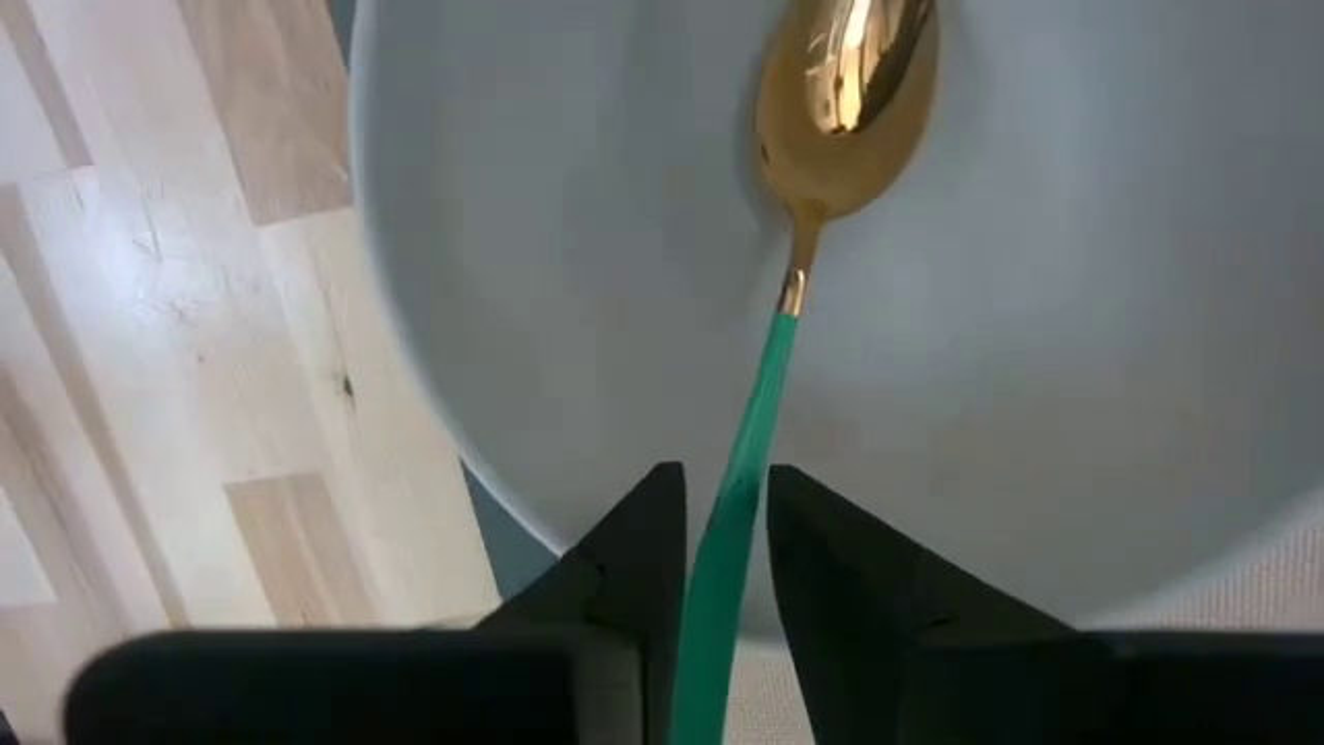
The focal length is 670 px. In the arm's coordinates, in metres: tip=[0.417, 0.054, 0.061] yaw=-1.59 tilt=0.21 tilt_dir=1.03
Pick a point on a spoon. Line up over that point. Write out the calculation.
Spoon: at (853, 54)
Where the gripper would land: (753, 383)
Gap right in the image: about 0.018 m
Gap up in the image: about 0.073 m
Image right, in the arm's axes = (cos(yaw), sin(yaw)) = (cos(-1.59), sin(-1.59)) = (-0.019, -1.000)
Image up, in the arm's axes = (-sin(yaw), cos(yaw)) = (1.000, -0.019)
Move = gap right * image right + gap up * image up = 0.018 * (-0.019, -1.000) + 0.073 * (1.000, -0.019) = (0.073, -0.019) m
Goal = tip + move = (0.417, 0.054) + (0.073, -0.019) = (0.490, 0.035) m
Distance to move = sqrt(0.073^2 + (-0.019)^2) = 0.075 m
Lined up before moving (within 0.02 m)? 0.075 >= 0.02, so no
